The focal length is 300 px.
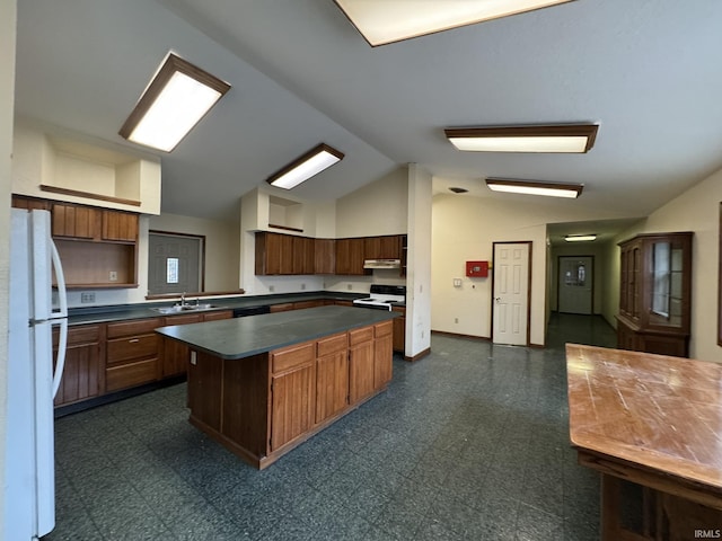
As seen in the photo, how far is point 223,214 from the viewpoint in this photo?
557 cm

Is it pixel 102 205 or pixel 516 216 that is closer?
pixel 102 205

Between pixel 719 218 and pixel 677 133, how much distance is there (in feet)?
4.31

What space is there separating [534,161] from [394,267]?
2.66 metres

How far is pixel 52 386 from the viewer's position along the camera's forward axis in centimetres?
158

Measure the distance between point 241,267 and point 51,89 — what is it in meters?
3.02

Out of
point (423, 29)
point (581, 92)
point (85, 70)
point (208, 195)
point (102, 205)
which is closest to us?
point (423, 29)

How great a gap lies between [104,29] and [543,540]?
169 inches

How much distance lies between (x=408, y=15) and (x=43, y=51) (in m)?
2.70

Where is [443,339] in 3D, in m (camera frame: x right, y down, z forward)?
(1.72, 1.44, 6.14)

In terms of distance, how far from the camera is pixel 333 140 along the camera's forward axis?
4086 mm

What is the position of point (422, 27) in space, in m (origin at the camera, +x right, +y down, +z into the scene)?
(0.34, -1.34, 1.64)

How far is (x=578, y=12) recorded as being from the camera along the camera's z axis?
1381mm

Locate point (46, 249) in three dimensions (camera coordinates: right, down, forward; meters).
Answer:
(-1.61, -0.11, 1.52)

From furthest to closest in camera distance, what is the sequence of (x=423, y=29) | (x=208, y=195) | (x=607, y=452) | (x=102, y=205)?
(x=208, y=195)
(x=102, y=205)
(x=423, y=29)
(x=607, y=452)

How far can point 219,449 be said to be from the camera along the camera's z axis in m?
2.36

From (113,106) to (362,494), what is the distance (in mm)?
3900

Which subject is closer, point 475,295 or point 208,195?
point 208,195

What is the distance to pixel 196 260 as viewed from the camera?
18.4ft

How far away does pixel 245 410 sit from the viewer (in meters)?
2.28

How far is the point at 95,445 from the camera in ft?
7.67

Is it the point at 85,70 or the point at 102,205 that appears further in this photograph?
the point at 102,205

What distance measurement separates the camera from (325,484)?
1.99 m
